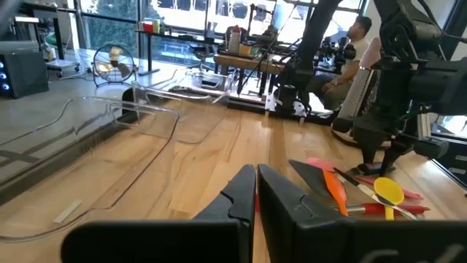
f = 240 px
- How far ahead of the fingertips, in the direction they point, is the orange spatula at (334, 185)? [cm] Reply in plain English.
- Ignoring sideways offset, the orange spatula at (334, 185) is ahead of the fingertips along the approach axis by 22.4 cm.
- Which way should I jog the tool to line it up with the orange spatula at (334, 185), left or right? Reply in plain English.
- In this image, the orange spatula at (334, 185) sits on the gripper's right.
- Is the target, the yellow spoon at (388, 189), left or right of where the fingers are? Reply in plain English.
- In the photo, the yellow spoon at (388, 189) is found to the right of the gripper.
- Give the vertical distance between the gripper's pointing direction and the yellow spoon at (388, 189) in the hand-mounted camera view. [cm] Reply in plain English.
- Relative to where the jaws point in the wrist view, the yellow spoon at (388, 189) is 15.9 cm down.
- how far is the yellow spoon at (388, 189) in front of gripper along the direction its pointing
[cm] Reply in plain English.
- Depth-wise, along the approach, the yellow spoon at (388, 189) lies in front of the fingers by 23.1 cm.
